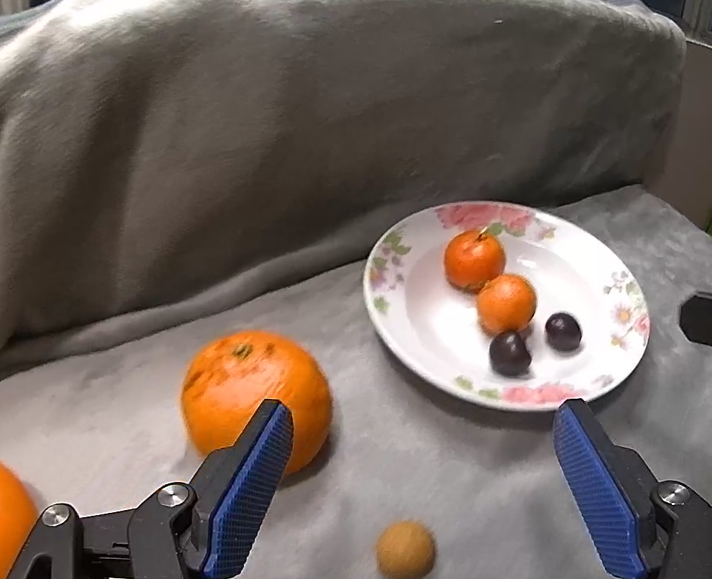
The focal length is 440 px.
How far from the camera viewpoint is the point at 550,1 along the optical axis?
24.8cm

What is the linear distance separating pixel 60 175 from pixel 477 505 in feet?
0.87

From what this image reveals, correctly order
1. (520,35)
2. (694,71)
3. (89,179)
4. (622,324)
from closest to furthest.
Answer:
(89,179)
(622,324)
(520,35)
(694,71)

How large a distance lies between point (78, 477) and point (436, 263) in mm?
261

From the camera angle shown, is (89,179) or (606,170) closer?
(89,179)

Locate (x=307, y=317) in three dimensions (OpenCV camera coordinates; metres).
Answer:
(-0.031, 0.018, 0.277)

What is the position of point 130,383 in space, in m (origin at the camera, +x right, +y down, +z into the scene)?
(-0.138, 0.055, 0.238)

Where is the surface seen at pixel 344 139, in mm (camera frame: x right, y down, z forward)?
(-8, -90, 256)

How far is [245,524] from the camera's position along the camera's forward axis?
0.272 ft

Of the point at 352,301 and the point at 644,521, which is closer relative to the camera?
the point at 644,521

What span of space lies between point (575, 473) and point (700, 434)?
0.591ft

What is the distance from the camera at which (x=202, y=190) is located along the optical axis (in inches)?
9.38

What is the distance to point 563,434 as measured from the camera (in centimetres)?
10.1

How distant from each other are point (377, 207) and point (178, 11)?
19.2cm

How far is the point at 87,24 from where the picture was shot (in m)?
0.17

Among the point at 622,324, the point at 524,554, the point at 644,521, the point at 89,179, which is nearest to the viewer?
the point at 644,521

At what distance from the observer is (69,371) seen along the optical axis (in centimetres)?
24.2

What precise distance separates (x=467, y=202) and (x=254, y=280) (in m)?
0.16

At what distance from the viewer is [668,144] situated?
16.02 inches

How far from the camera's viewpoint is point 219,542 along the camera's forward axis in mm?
69

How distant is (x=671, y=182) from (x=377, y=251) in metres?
0.47

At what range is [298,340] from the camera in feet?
0.86
